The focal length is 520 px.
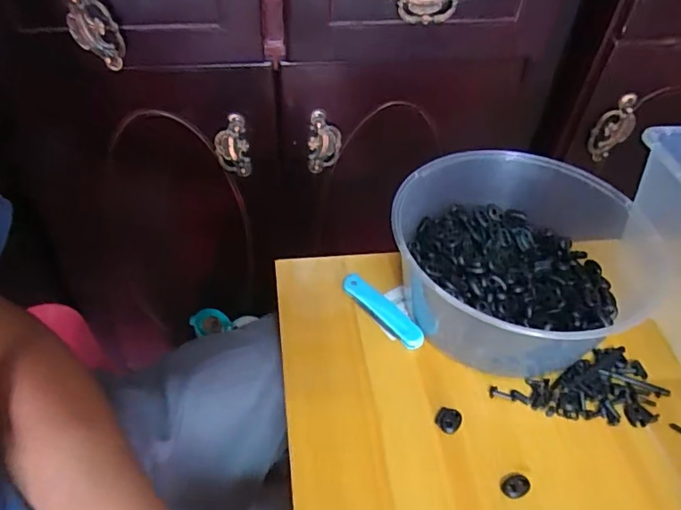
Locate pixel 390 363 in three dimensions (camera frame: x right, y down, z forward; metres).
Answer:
(0.045, 0.098, 0.477)

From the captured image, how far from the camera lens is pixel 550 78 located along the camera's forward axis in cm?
62.3

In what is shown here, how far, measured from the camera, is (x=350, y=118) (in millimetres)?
631

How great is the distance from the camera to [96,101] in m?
0.564

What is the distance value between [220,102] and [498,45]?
317mm

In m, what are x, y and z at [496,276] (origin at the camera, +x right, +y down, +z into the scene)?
(0.146, 0.020, 0.499)

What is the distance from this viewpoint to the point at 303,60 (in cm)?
57.5

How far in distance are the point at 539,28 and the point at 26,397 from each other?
592 mm

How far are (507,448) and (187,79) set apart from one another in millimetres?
482

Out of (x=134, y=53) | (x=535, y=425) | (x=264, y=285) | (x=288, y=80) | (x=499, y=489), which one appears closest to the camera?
(x=499, y=489)

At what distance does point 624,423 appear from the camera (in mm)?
448

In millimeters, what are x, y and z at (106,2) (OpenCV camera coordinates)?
(-228, -247, 501)

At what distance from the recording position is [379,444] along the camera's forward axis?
40.0cm

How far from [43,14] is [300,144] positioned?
30.3 centimetres

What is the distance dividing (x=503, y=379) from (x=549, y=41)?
0.375m

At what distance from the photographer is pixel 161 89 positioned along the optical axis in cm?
56.9

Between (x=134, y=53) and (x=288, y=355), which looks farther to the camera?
(x=134, y=53)

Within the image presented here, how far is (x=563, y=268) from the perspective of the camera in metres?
0.526

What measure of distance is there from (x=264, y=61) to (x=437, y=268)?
11.76 inches

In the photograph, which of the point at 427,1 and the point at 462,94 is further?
the point at 462,94

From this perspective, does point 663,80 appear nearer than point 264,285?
Yes

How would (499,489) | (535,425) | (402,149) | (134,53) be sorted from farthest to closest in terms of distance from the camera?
(402,149)
(134,53)
(535,425)
(499,489)

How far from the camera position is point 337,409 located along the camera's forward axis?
419mm
